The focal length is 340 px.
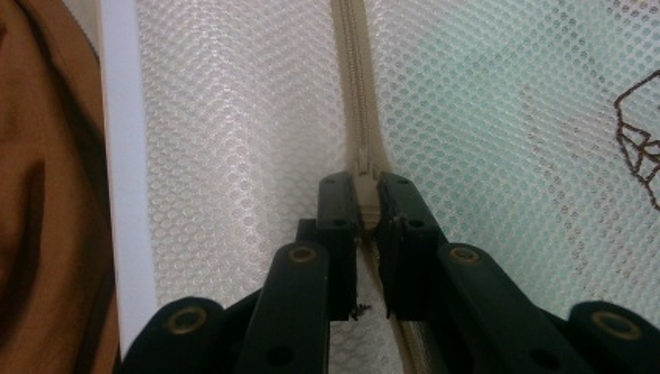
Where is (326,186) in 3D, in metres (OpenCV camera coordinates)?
(-0.001, 0.000, 0.095)

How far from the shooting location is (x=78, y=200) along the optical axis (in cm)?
16.9

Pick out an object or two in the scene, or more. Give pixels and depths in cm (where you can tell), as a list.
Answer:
- closed zipper (352, 53): 12.4 cm
- cream mesh bag (242, 141)

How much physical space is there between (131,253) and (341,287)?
0.083m

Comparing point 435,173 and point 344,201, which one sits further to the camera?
point 435,173

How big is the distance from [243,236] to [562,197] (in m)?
0.125

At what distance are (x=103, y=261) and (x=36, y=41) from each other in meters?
0.125

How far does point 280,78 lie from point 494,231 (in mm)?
100

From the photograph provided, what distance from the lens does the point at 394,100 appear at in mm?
121

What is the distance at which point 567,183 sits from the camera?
0.136 metres

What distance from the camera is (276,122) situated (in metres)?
0.117

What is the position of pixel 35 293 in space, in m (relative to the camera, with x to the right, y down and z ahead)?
(-0.140, 0.051, 0.160)

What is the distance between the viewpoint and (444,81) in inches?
5.38

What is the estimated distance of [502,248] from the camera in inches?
4.71

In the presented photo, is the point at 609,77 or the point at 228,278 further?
the point at 609,77

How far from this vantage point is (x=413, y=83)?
135mm

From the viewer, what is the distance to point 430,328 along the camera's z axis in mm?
73

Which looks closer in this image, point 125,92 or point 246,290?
point 246,290
